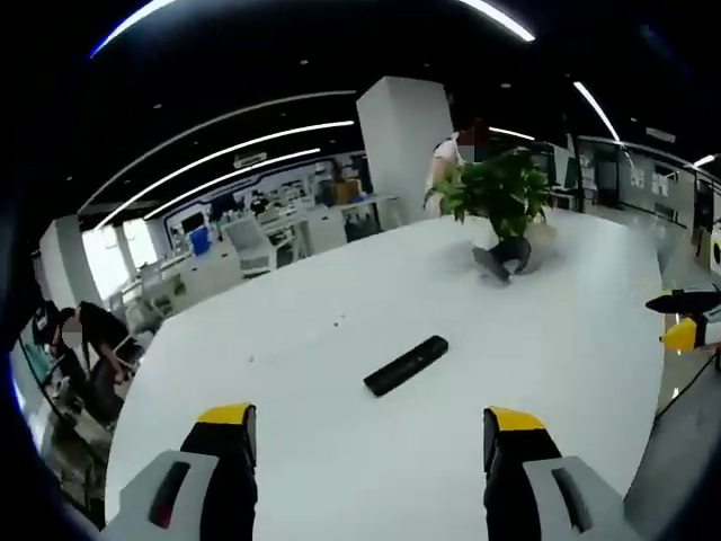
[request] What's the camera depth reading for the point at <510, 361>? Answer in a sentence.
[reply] The distance between the lens and the point at <510, 361> is 31.3 cm.
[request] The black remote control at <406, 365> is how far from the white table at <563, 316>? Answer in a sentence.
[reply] Measured point to point, the white table at <563, 316> and the black remote control at <406, 365> are 33.2 cm apart.
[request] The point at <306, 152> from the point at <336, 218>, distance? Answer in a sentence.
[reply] The distance separating the point at <306, 152> and the point at <336, 218> is roughly 353.4 cm.
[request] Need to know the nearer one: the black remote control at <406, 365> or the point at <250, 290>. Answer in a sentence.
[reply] Comparing how far the black remote control at <406, 365> and the point at <250, 290> are from the camera, the nearer is the black remote control at <406, 365>.
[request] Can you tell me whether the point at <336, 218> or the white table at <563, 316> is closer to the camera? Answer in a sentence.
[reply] Weighing the point at <336, 218> against the white table at <563, 316> for camera distance, the nearer is the white table at <563, 316>.
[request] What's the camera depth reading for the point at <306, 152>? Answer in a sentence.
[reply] The point at <306, 152> appears at a camera distance of 483.9 cm.
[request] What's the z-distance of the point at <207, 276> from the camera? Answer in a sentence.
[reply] Measured from the camera, the point at <207, 276> is 202.7 cm away.
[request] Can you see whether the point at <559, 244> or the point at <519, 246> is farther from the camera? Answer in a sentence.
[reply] Between the point at <519, 246> and the point at <559, 244>, the one that lies farther from the camera is the point at <559, 244>.
